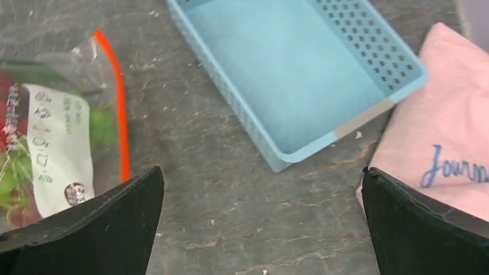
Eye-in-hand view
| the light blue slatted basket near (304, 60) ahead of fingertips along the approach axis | 30.1cm |
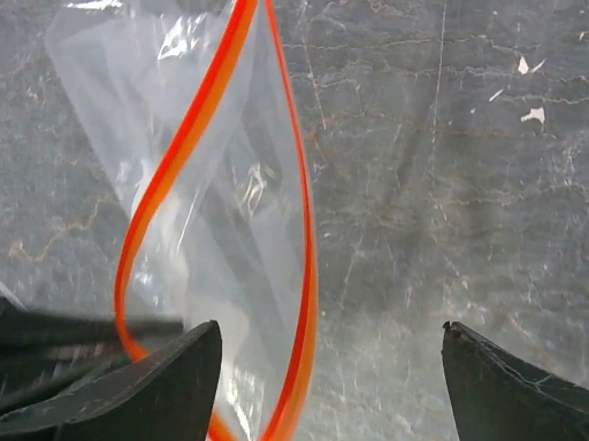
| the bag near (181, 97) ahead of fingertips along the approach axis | 24.3cm |
